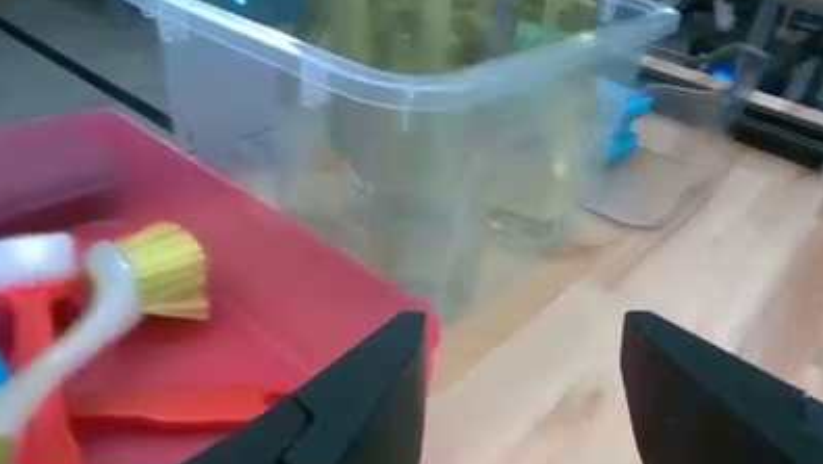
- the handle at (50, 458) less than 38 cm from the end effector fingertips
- yes
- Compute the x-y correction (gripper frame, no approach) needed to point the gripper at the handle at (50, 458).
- 15.6 cm left / 9.9 cm down
